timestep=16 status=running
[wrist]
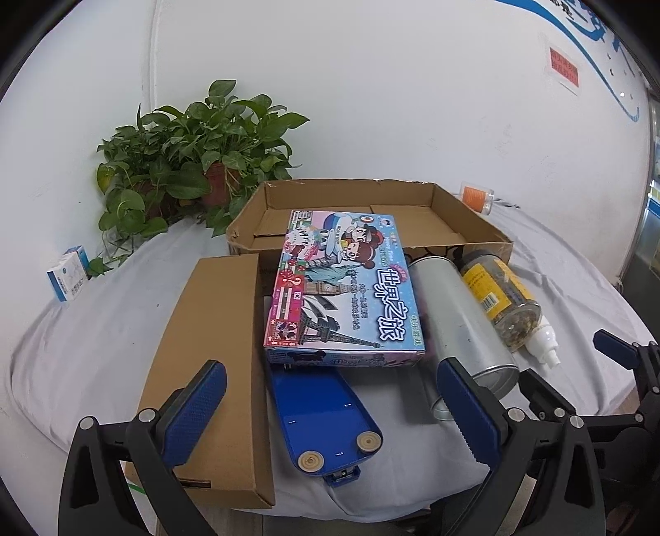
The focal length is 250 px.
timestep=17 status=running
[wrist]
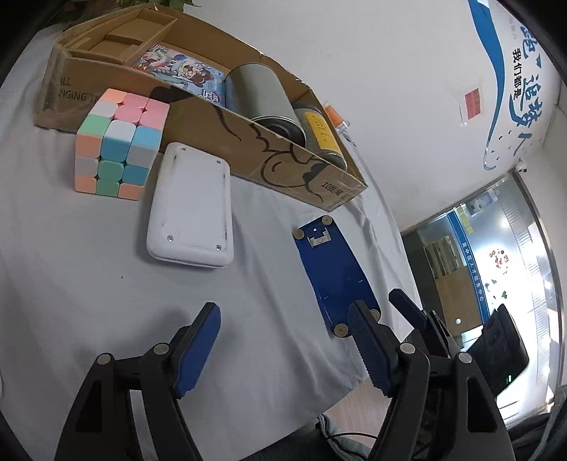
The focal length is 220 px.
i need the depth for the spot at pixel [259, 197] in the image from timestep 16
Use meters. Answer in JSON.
{"value_m": 0.566}
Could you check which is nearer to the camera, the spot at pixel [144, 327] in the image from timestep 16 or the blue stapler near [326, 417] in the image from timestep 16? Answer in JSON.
{"value": "blue stapler near [326, 417] in the image from timestep 16"}
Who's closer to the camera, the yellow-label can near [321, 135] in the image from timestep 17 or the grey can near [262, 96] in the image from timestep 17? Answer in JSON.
{"value": "grey can"}
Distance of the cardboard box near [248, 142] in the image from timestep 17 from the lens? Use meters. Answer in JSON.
{"value_m": 0.204}
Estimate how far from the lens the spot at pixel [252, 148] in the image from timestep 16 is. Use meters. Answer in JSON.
{"value_m": 0.588}
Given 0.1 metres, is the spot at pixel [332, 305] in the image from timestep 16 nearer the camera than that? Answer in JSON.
{"value": false}
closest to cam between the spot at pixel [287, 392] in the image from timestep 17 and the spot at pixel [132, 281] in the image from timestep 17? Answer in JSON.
{"value": "spot at pixel [132, 281] in the image from timestep 17"}
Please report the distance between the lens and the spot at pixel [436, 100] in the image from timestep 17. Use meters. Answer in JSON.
{"value_m": 0.727}
